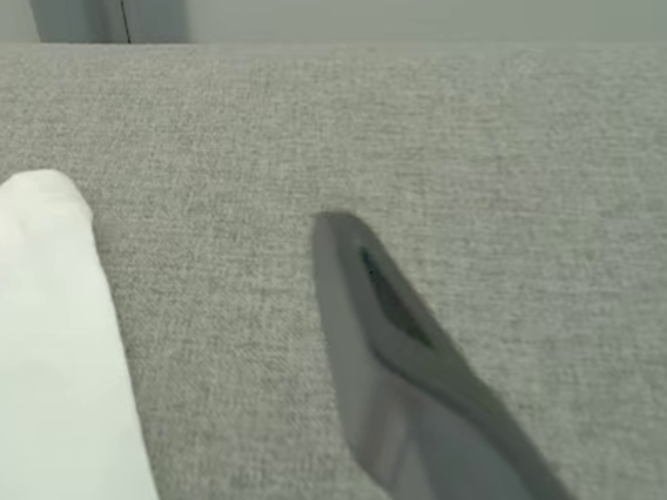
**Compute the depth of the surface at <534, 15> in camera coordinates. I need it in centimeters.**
52.9

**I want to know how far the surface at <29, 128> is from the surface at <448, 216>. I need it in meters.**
0.116

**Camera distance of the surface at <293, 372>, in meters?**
0.174

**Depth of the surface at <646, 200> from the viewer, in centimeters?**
21.5

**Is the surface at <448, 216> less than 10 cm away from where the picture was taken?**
No.

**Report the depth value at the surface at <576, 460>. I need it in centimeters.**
16.9

